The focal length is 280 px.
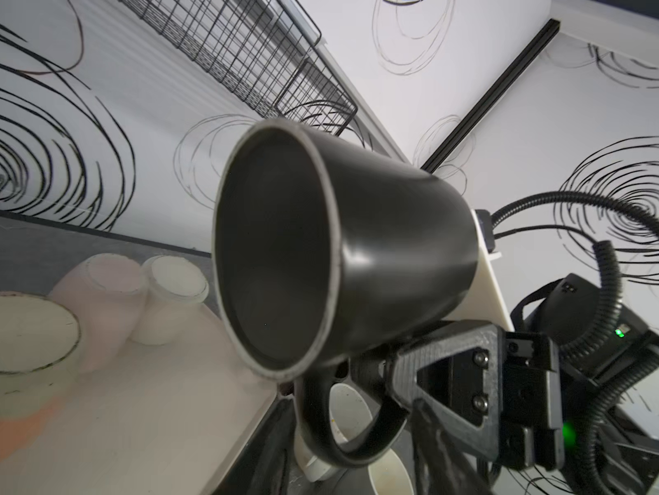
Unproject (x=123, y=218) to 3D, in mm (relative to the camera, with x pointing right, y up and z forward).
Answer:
(-349, 46, 508)

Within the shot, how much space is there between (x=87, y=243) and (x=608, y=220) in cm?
99.2

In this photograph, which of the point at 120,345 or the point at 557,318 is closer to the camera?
the point at 557,318

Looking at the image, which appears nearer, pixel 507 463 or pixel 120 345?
pixel 507 463

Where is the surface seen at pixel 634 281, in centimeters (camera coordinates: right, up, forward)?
(64.6, -6.8, 52.7)

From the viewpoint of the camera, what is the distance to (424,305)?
10.1cm

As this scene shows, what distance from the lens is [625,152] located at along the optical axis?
0.58m

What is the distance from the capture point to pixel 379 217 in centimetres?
8.0

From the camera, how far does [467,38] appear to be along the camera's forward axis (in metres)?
0.62

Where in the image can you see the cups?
(16,334)

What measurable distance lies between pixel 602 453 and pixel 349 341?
24.4cm

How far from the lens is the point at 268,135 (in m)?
0.09

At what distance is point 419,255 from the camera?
0.300 ft

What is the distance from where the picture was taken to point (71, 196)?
45.1 cm

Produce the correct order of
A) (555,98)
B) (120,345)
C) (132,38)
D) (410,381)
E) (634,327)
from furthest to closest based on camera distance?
(555,98) > (132,38) > (120,345) > (634,327) > (410,381)

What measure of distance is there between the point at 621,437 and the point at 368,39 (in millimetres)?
602

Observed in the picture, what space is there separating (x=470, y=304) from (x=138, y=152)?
1.690ft

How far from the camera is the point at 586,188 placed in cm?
60.8
